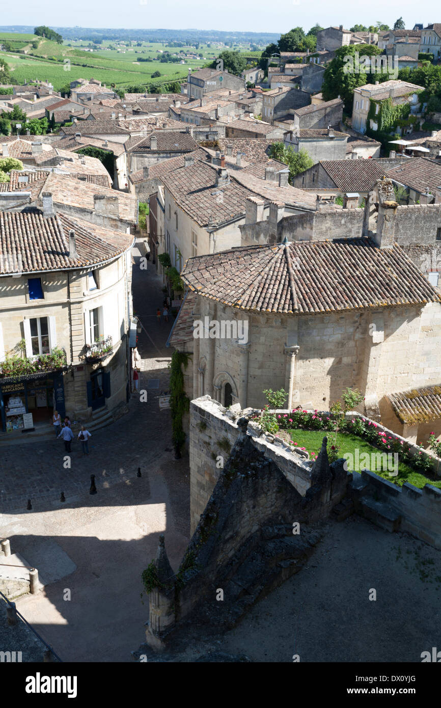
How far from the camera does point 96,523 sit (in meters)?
26.4

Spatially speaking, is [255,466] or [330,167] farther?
[330,167]

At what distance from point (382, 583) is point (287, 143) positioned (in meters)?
66.3

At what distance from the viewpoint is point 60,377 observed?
31.7 m

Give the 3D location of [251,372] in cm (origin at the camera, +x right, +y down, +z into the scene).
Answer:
(113, 67, 2488)

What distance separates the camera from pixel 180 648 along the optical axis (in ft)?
44.0

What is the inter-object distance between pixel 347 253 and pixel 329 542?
1261cm

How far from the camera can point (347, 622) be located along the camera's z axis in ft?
47.6

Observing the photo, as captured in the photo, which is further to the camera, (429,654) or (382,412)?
(382,412)

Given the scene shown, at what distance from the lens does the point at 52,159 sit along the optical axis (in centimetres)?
6184

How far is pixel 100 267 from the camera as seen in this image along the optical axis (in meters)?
31.6

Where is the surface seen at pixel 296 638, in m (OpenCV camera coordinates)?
(1.54, 5.79, 13.97)

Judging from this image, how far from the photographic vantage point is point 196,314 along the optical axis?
26875 millimetres

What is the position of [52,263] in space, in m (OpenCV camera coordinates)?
(-7.23, -3.90, 29.61)

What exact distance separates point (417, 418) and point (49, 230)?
18.4 meters

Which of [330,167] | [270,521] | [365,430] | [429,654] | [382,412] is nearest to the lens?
[429,654]

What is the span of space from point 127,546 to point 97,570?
1652mm

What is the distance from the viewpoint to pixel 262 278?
24781 millimetres

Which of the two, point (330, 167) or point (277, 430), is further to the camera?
point (330, 167)

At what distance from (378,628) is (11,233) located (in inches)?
935

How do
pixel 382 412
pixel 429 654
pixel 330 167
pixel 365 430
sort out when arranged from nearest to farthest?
pixel 429 654 → pixel 365 430 → pixel 382 412 → pixel 330 167

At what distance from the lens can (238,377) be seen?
25.0 m

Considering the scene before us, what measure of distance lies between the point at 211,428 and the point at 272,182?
31.2 metres
